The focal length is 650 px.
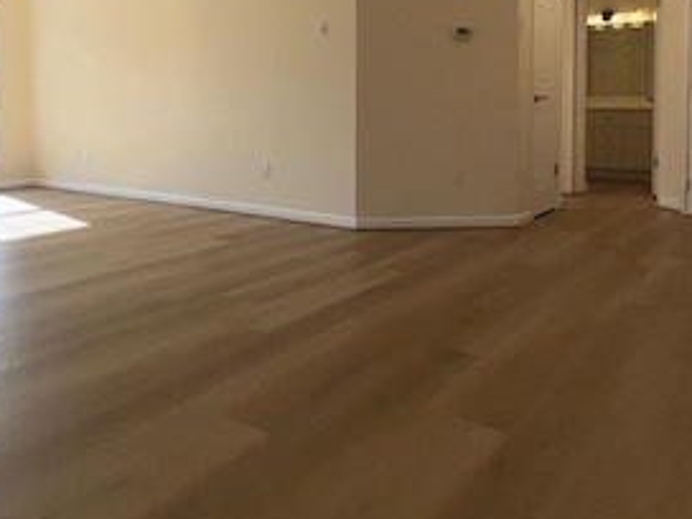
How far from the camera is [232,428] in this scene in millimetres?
2073

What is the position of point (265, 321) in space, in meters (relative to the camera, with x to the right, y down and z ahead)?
(-0.38, 0.26, 3.03)

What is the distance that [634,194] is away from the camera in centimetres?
735

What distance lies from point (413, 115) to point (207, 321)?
278cm

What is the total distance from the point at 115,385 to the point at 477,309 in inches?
69.5

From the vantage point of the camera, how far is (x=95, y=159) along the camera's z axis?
22.3ft

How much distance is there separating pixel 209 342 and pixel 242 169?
324cm

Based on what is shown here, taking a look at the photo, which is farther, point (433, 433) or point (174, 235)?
point (174, 235)

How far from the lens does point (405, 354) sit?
2.74 metres

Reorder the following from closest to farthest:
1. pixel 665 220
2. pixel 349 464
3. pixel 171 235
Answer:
pixel 349 464 → pixel 171 235 → pixel 665 220

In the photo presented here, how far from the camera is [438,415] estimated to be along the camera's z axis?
2.27 metres

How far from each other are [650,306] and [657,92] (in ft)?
13.1

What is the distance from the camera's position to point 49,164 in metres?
7.30

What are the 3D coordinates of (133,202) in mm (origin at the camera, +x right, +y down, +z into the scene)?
(-2167, -574, 6345)

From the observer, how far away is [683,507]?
1.92 meters

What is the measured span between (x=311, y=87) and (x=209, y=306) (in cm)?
260

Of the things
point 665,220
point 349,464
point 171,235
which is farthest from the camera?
point 665,220

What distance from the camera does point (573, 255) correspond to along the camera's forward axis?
4.54 meters

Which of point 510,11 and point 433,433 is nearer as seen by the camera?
point 433,433

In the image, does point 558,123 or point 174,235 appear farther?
point 558,123

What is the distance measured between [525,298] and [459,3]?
2565 mm

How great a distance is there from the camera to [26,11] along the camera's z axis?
6998 mm

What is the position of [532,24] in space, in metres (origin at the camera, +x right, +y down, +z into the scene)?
(1.50, -1.97, 5.51)
